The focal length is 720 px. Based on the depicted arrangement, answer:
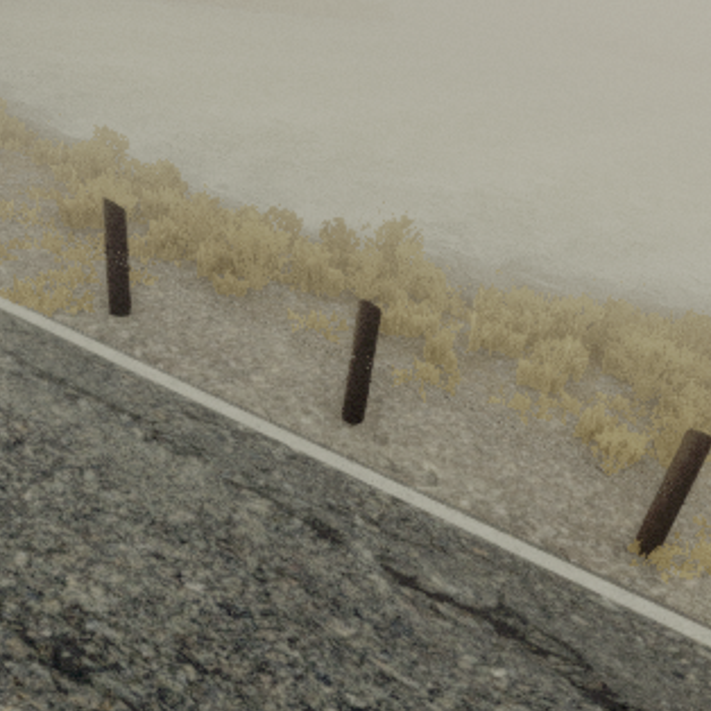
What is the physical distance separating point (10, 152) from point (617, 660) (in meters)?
10.6

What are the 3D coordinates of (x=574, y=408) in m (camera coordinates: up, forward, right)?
(-0.52, 6.62, 2.05)

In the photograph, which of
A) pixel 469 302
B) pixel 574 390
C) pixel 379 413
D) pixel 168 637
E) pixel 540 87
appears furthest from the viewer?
pixel 540 87

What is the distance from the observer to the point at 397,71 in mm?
29229

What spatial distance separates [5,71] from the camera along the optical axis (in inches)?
664

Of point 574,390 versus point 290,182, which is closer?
point 574,390

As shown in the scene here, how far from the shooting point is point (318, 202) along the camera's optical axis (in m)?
12.2

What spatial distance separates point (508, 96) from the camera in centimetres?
2894

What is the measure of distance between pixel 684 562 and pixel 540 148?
690 inches

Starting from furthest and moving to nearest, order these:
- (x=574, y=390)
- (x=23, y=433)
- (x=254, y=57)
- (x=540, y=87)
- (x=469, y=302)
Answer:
(x=540, y=87) > (x=254, y=57) > (x=469, y=302) > (x=574, y=390) > (x=23, y=433)

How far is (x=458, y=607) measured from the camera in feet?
12.9

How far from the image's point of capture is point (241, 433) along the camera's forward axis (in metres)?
5.29

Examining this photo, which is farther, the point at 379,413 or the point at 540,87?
the point at 540,87

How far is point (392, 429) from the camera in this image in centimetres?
595

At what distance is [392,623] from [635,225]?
12.8 meters

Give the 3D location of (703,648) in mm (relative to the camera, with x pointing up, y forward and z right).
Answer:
(-1731, 3932, 2060)

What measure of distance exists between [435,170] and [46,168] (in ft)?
26.0

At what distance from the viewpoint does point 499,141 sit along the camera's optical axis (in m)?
20.4

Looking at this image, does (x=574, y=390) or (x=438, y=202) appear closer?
(x=574, y=390)

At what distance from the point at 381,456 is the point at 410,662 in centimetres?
214

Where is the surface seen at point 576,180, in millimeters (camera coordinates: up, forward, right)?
(4031, 17663, 5297)

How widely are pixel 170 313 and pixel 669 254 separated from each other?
31.0 feet

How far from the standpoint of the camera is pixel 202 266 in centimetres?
813
